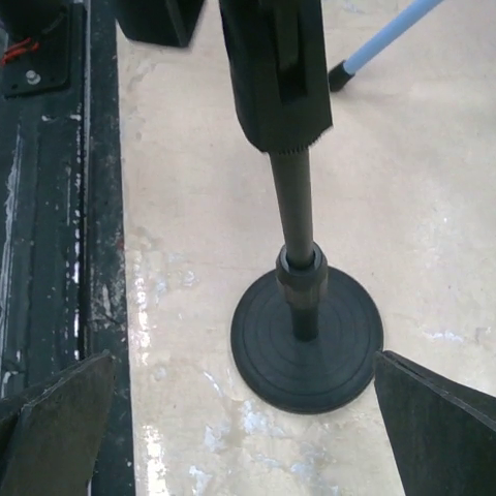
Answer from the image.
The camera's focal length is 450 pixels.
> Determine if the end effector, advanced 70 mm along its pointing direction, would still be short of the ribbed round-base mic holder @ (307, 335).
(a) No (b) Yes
(b)
